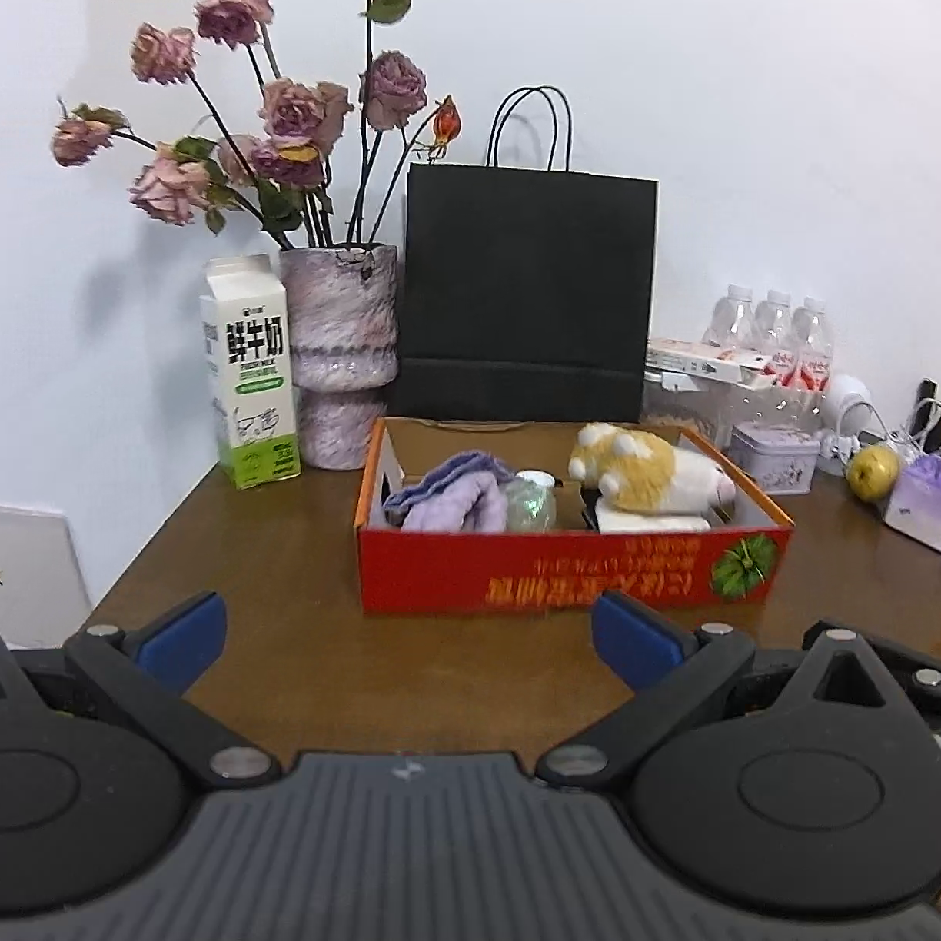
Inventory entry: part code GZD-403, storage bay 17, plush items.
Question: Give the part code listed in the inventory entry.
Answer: GZD-403

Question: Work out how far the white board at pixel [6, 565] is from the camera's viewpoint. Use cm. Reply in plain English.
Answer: Along the camera's viewing axis, the white board at pixel [6, 565] is 87.2 centimeters out.

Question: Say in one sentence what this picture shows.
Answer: A gripper with blue-padded fingers faces a brown table holding an open red box of small items, with a vase of dried roses, a milk carton and a black paper bag behind it.

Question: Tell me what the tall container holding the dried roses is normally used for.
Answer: Displaying flowers

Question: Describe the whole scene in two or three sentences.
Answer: A brown table stands against a pale wall, with an open red box in the middle holding a plush toy, a purple cloth and a small jar with a white lid. Behind and around it are a vase of dried pink roses, a milk carton, a black paper bag, clear plastic bottles and a yellow fruit. The dark gripper with blue-padded fingers fills the bottom of the view.

